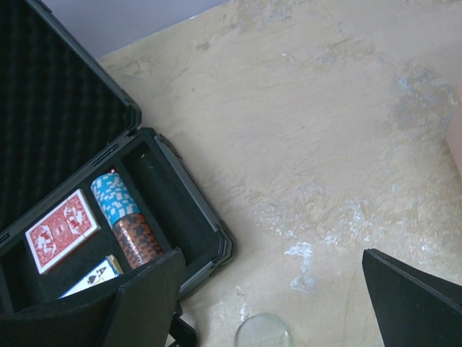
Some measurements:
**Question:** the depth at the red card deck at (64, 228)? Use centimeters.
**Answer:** 38.8

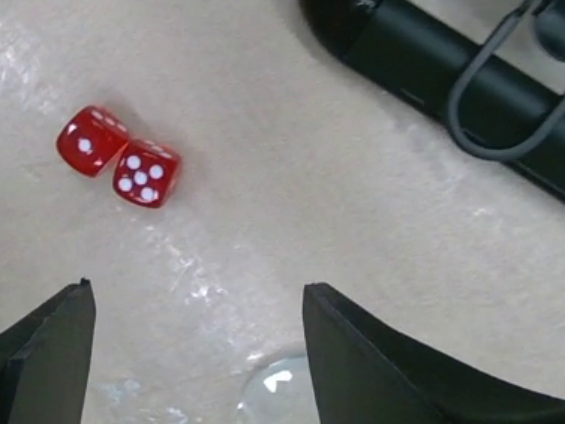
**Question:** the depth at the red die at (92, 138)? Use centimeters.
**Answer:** 20.6

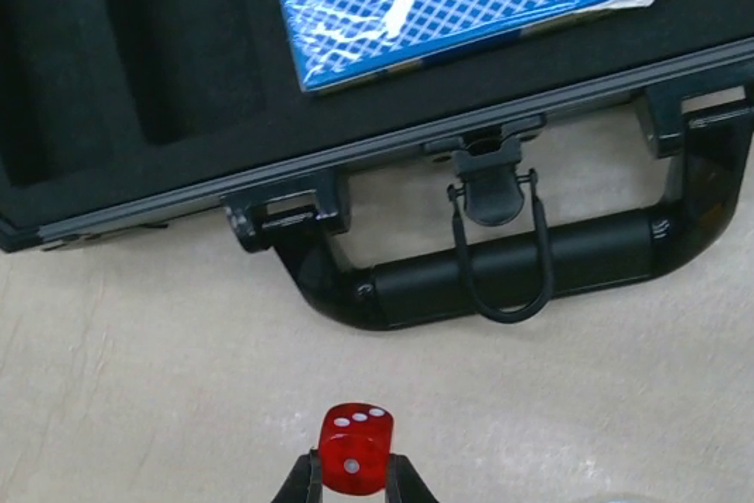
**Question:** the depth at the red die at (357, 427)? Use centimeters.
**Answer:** 15.1

